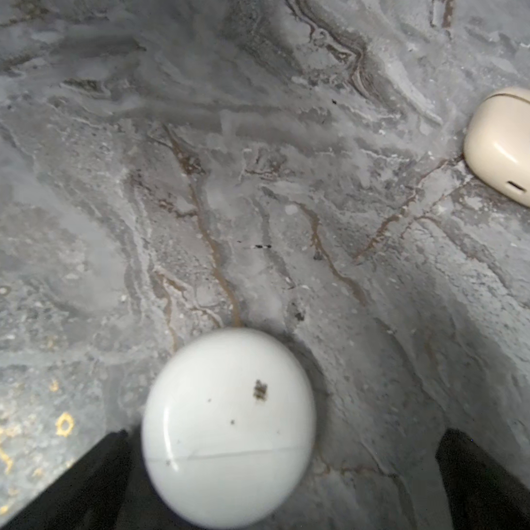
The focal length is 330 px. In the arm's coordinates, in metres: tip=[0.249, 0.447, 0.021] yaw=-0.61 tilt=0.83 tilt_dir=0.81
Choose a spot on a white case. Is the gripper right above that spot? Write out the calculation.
White case: at (229, 425)
Spot straight below the gripper: (282, 451)
Offset right in the picture: about -0.016 m
Offset up in the picture: about 0.007 m
Picture right, in the arm's axes = (cos(yaw), sin(yaw)) = (cos(-0.61), sin(-0.61)) = (0.820, -0.573)
Picture up, in the arm's axes = (-sin(yaw), cos(yaw)) = (0.573, 0.820)
Move = offset right * picture right + offset up * picture up = -0.016 * (0.820, -0.573) + 0.007 * (0.573, 0.820) = (-0.009, 0.015) m
Goal = tip + move = (0.249, 0.447) + (-0.009, 0.015) = (0.240, 0.462) m
Distance to move = sqrt((-0.009)^2 + 0.015^2) = 0.017 m
Lined up (within 0.02 m)? 0.017 < 0.02, so yes
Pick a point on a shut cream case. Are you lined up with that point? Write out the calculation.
Shut cream case: at (527, 147)
Spot straight below the gripper: (282, 451)
Offset right in the picture: about 0.100 m
Offset up in the picture: about 0.104 m
Picture right, in the arm's axes = (cos(yaw), sin(yaw)) = (cos(-0.61), sin(-0.61)) = (0.820, -0.573)
Picture up, in the arm's axes = (-sin(yaw), cos(yaw)) = (0.573, 0.820)
Move = offset right * picture right + offset up * picture up = 0.100 * (0.820, -0.573) + 0.104 * (0.573, 0.820) = (0.142, 0.028) m
Goal = tip + move = (0.249, 0.447) + (0.142, 0.028) = (0.391, 0.475) m
Distance to move = sqrt(0.142^2 + 0.028^2) = 0.145 m
Lined up (within 0.02 m)? 0.145 >= 0.02, so no
